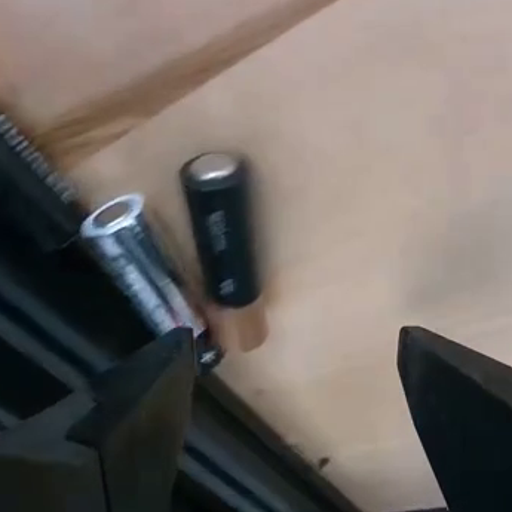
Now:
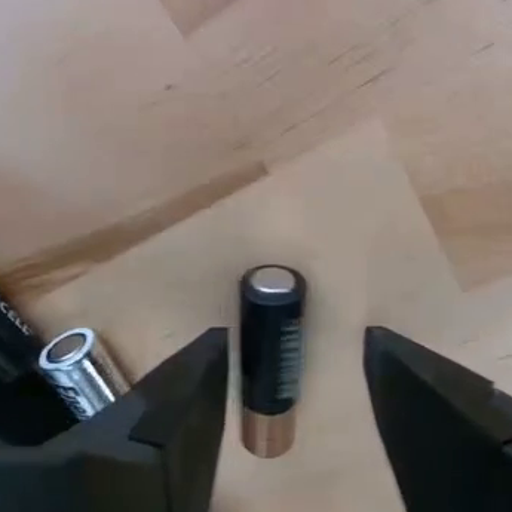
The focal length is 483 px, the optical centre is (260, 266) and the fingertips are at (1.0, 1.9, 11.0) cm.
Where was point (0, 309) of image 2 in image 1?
[37, 172]
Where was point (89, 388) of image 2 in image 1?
[138, 258]
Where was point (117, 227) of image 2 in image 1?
[161, 72]
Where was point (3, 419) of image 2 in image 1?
[50, 288]
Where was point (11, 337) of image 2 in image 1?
[49, 204]
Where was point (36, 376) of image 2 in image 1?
[78, 245]
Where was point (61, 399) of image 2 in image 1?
[109, 269]
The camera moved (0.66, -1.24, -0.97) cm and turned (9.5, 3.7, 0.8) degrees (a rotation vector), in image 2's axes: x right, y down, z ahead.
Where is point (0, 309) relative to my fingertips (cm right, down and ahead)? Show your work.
Match in image 1: (37, 172)
Lens distortion: small
Corrected for the turn = (37, 172) rotated by (-9.5, -3.7, -0.8) degrees = (2, 255)
Disparity in y = 255 - 309 = -54 px
Pixels from centre = 255 - 266 = -11 px
Depth = (focal length × move down - pixels from centre × move ahead) / disparity = (483 × (-1.24) - (-11) × (-0.97)) / (-54) = (-598.92 - 10.67) / (-54) = -609.59 / (-54) = 11.3 cm
Right of the camera = (x - centre x) × depth / focal length = (0 - 260) × 11.3 / 483 = -6.1 cm
Down from the camera = (y - centre y) × depth / focal length = (309 - 266) × 11.3 / 483 = 1.0 cm
From the fingertips = (right, down, depth) - fingertips = (-6.1, 1.0, 11.3) - (1.0, 1.9, 11.0) = (-7.1, -0.9, 0.3) cm
Between the fingers? no
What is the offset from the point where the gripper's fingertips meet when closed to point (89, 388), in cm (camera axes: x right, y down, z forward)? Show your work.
Match in image 1: (138, 258)
Lens distortion: small
Corrected for the turn = (138, 258) rotated by (-9.5, -3.7, -0.8) degrees = (103, 341)
Disparity in y = 341 - 388 = -47 px
Pixels from centre = 341 - 266 = 75 px
Depth = (focal length × move down - pixels from centre × move ahead) / disparity = (483 × (-1.24) - 75 × (-0.97)) / (-47) = (-598.92 - (-72.75)) / (-47) = -526.17 / (-47) = 11.2 cm
Right of the camera = (x - centre x) × depth / focal length = (89 - 260) × 11.2 / 483 = -4.0 cm
Down from the camera = (y - centre y) × depth / focal length = (388 - 266) × 11.2 / 483 = 2.8 cm
From the fingertips = (right, down, depth) - fingertips = (-4.0, 2.8, 11.2) - (1.0, 1.9, 11.0) = (-5.0, 0.9, 0.2) cm
Between the fingers? maybe
